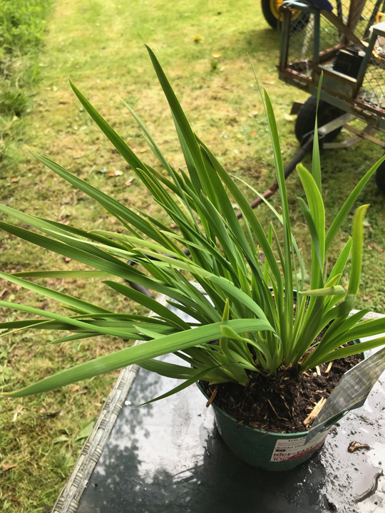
1. Determine the physical width of the wooden stick in soil at (x=314, y=412). I need it in cm.
0.9 centimetres
2. How long is the wooden stick in soil at (x=314, y=412), measured along its longest visible side, in cm?
5.3 centimetres
3. How broad is the green plastic pot at (x=269, y=442), in cm?
15.7 centimetres
4. Can you estimate how far the green plastic pot at (x=269, y=442) is from the black rubber tire at (x=321, y=118), in cm?
151.3 centimetres
